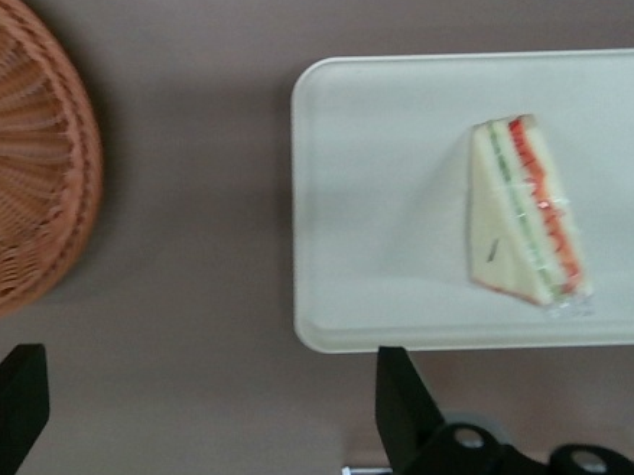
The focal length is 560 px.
Operator: What size is the sandwich seen at (x=526, y=208) along its longest edge (centimetres)? Just the number.
Robot: 14.6
Operator: Need the closer of the sandwich seen at (x=526, y=208) and the tray seen at (x=370, y=251) to the camera.
Robot: sandwich
Operator: I want to know how far the tray seen at (x=370, y=251) is from the sandwich seen at (x=526, y=208). Use centimetres. Just the number.
Robot: 13.3
